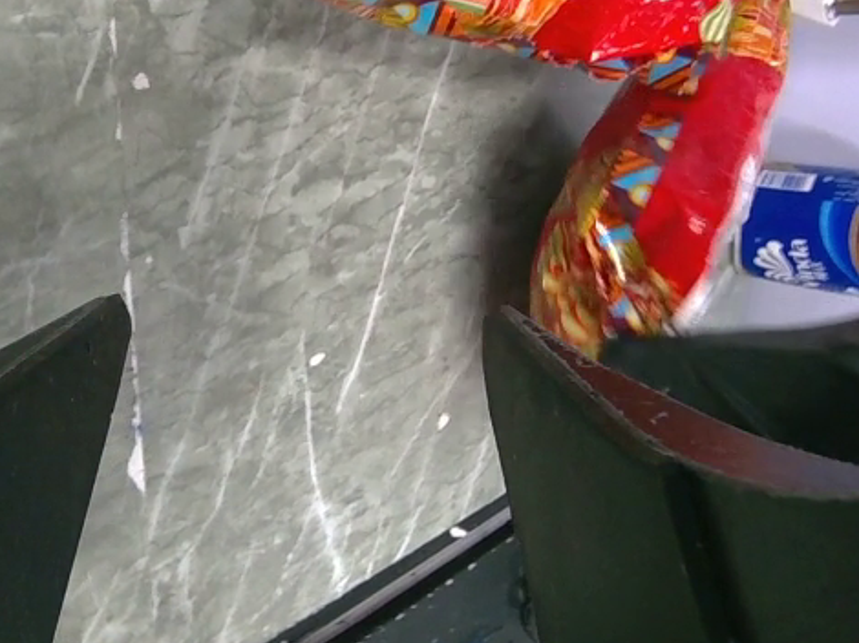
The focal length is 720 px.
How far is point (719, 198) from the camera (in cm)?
26.6
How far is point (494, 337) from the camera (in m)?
0.140
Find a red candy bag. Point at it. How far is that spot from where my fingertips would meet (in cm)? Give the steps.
Where the fingertips would meet: pixel (301, 318), depth ≈ 14.9 cm
Red candy bag: pixel (644, 218), depth ≈ 27.5 cm
Ahead = object depth - fingertip depth = 27.5 - 14.9 = 12.6 cm
Right of the fingertips ≈ 12.7 cm
Down from the fingertips ≈ -2.3 cm
Straight-line distance = sqrt(ahead^2 + right^2 + down^2) = sqrt(12.6^2 + 12.7^2 + (-2.3)^2) = 18.0 cm
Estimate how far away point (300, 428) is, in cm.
31.7
